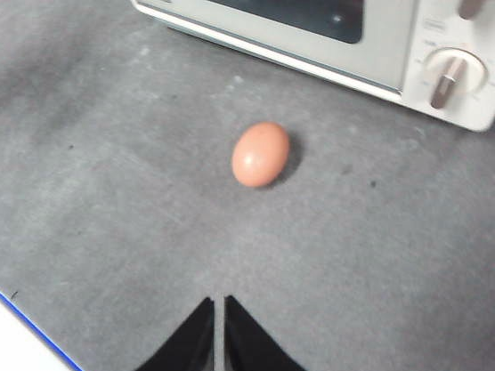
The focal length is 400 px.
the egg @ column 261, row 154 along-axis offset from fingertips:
21.3 centimetres
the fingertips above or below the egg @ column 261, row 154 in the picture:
below
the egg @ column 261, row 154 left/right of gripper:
right
